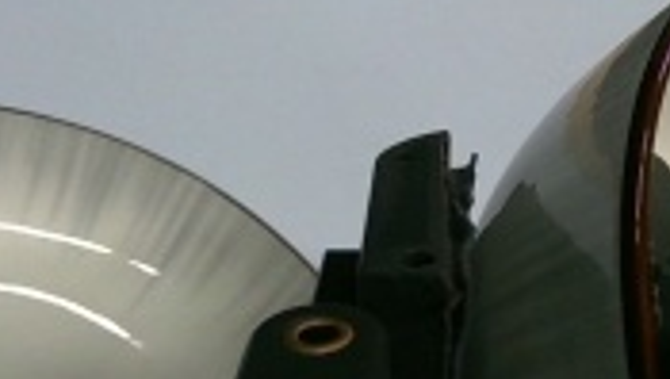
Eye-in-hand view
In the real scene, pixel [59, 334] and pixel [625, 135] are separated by six inches, point to point.
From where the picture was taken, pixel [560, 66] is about fifteen inches away.
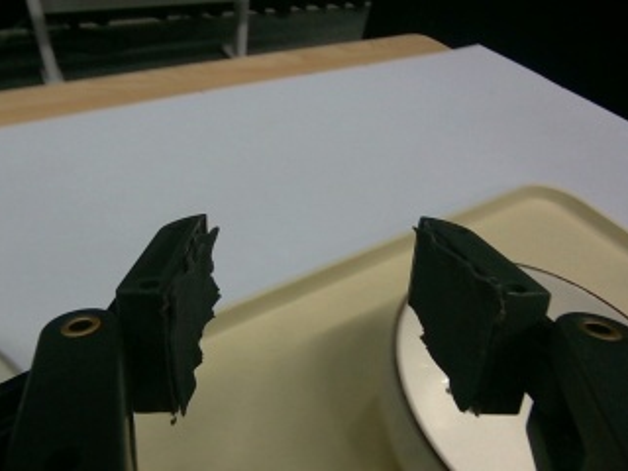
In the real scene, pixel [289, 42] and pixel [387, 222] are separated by seventy-eight inches, point to point.
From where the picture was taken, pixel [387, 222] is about twelve inches away.
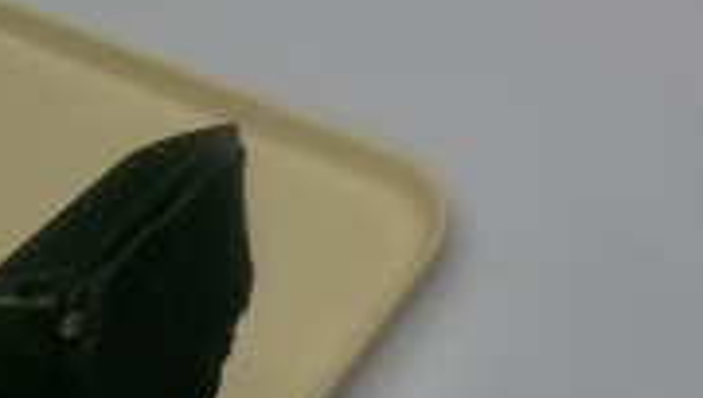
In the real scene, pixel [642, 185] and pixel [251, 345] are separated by six inches, point to point.
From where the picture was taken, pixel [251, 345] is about ten inches away.
